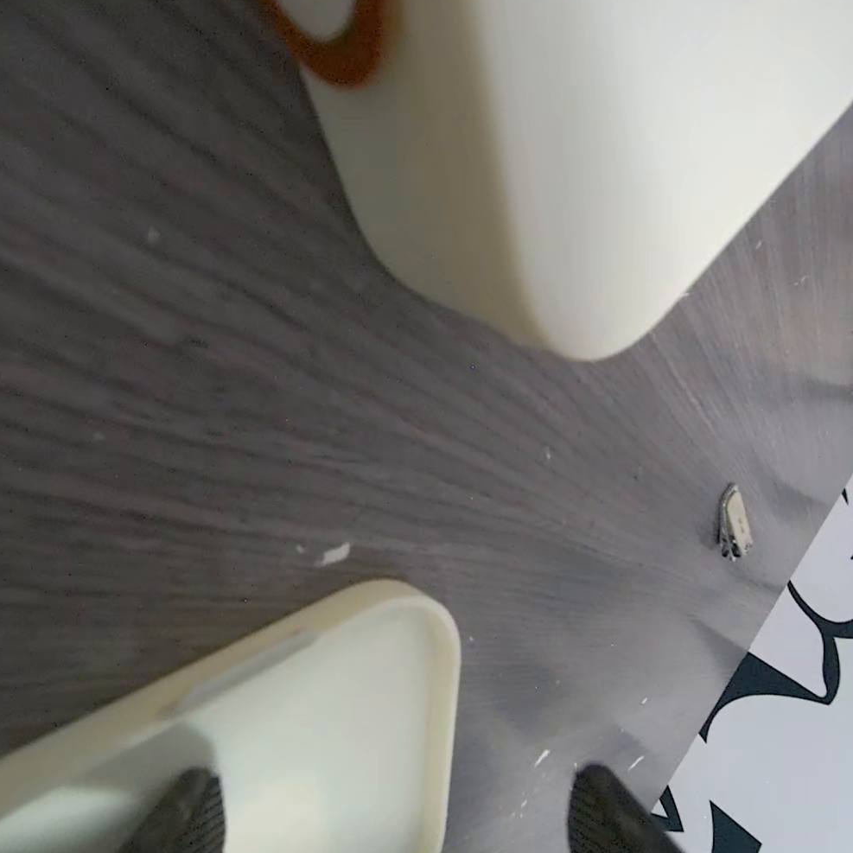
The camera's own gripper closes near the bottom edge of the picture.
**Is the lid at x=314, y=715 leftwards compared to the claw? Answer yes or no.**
Yes.

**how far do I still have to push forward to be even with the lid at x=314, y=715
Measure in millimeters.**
13 millimeters.

